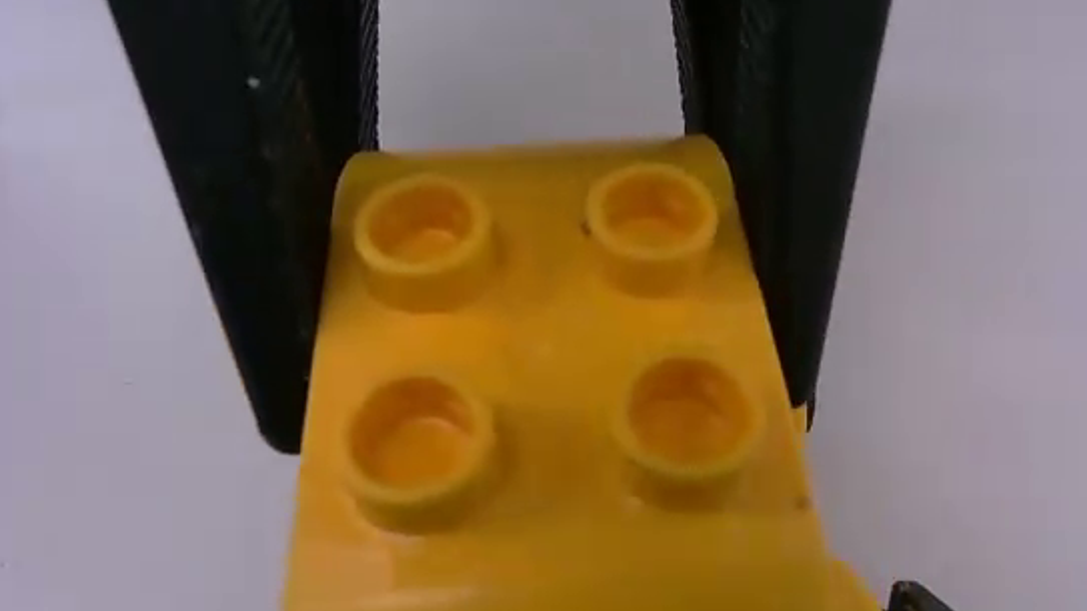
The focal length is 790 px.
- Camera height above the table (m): 0.110
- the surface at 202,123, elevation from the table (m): 0.075
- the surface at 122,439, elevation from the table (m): 0.000
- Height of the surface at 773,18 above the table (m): 0.076
